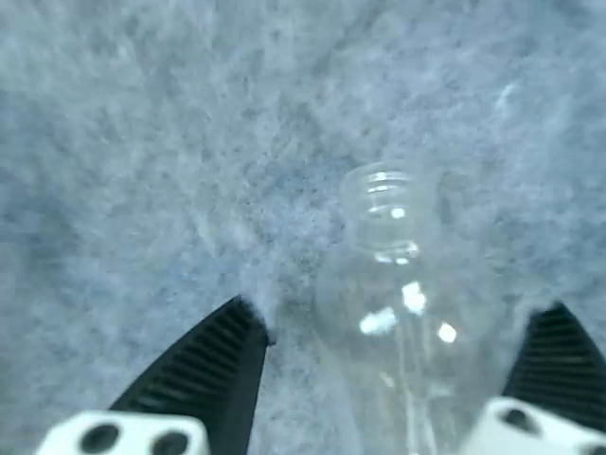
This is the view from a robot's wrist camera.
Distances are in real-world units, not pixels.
Pixel (115, 40) lies at a distance from pixel (490, 120) of about nine centimetres.
Measured from the camera, pixel (490, 120) is ten centimetres away.
The vector from pixel (436, 172) to pixel (383, 27) has a length of four centimetres.
